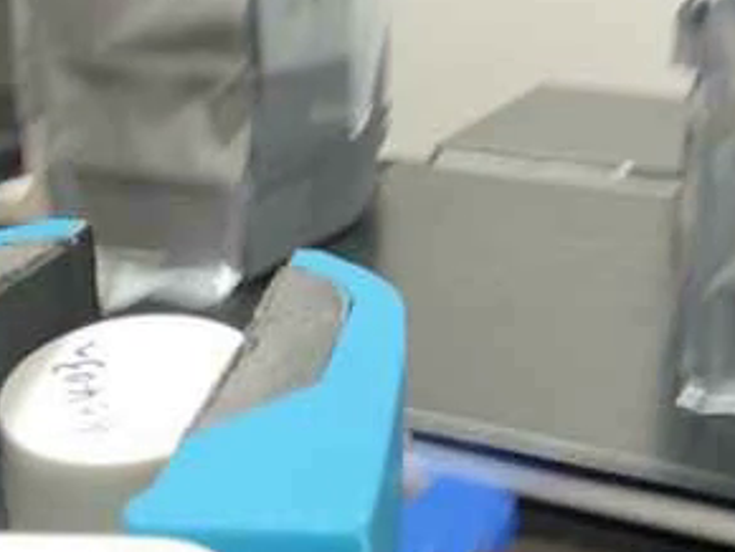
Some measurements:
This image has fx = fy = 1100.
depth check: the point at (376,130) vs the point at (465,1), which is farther point at (465,1)
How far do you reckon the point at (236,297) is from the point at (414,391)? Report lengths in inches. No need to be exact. 4
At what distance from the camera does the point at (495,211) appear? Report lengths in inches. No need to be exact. 19
